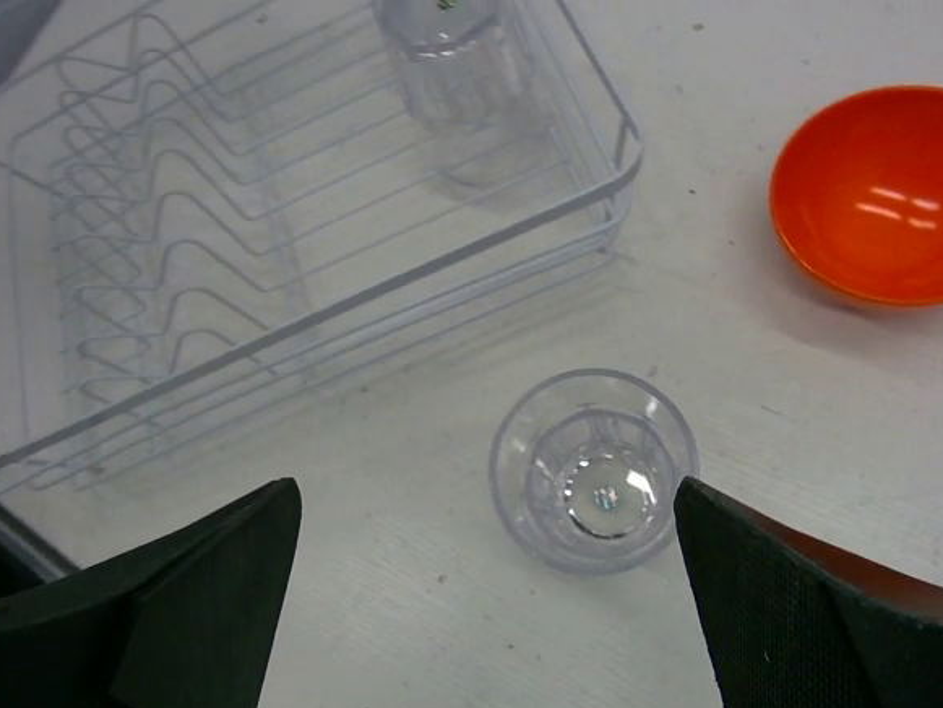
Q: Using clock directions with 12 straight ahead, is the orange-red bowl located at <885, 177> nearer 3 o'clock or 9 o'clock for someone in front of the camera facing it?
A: 9 o'clock
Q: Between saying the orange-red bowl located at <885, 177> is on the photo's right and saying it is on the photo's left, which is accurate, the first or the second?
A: the first
